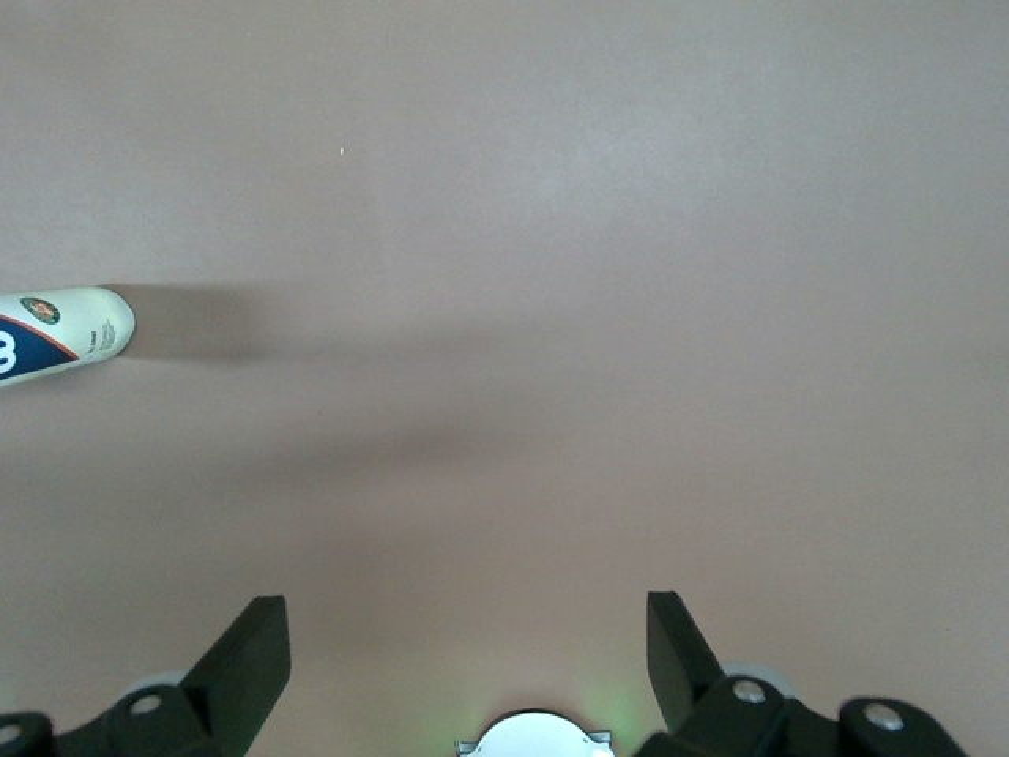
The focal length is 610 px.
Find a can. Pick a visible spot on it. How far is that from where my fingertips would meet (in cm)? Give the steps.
Where the fingertips would meet: at (468, 603), depth ≈ 16.4 cm
Can: at (57, 330), depth ≈ 49.6 cm
Ahead = object depth - fingertip depth = 49.6 - 16.4 = 33.2 cm
Right of the fingertips ≈ -35.9 cm
Down from the fingertips ≈ -10.1 cm
Total distance = sqrt(ahead^2 + right^2 + down^2) = sqrt(33.2^2 + (-35.9)^2 + (-10.1)^2) = 49.9 cm
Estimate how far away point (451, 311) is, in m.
0.608
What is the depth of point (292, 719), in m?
0.721
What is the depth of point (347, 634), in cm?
69.4
